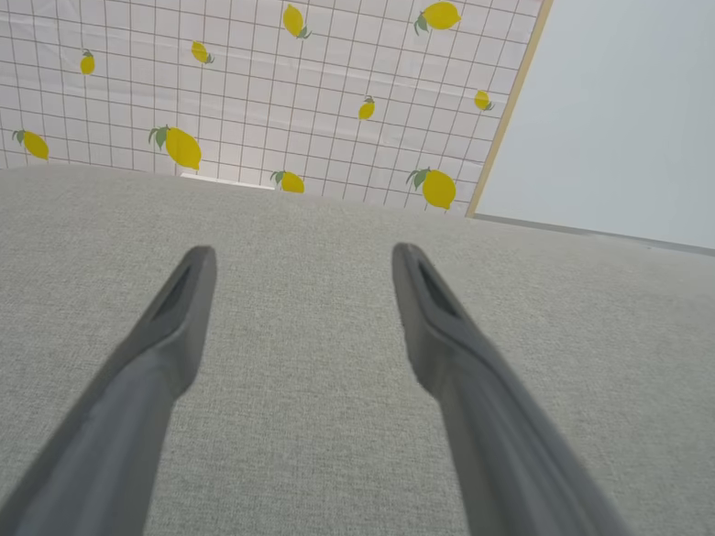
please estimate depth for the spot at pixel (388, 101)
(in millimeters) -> 953 millimeters
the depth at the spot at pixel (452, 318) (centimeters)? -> 10.2 centimeters
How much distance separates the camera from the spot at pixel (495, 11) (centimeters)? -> 87.9 centimeters
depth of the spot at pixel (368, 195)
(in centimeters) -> 105.7 centimeters
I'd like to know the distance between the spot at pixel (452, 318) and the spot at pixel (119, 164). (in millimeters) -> 1049 millimeters
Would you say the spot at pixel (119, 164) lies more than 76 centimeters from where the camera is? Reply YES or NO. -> YES
